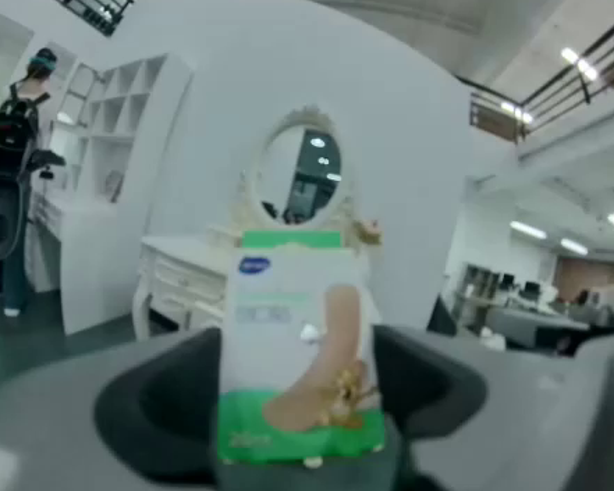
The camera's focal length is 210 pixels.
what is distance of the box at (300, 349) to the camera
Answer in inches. 3.3 inches
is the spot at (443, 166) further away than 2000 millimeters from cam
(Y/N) N
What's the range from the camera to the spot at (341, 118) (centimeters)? 100.9 centimeters
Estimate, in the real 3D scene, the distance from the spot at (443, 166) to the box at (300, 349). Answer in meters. 1.231 meters
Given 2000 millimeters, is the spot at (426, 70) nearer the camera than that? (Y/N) Y
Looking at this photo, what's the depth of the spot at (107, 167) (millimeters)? 1136 millimeters
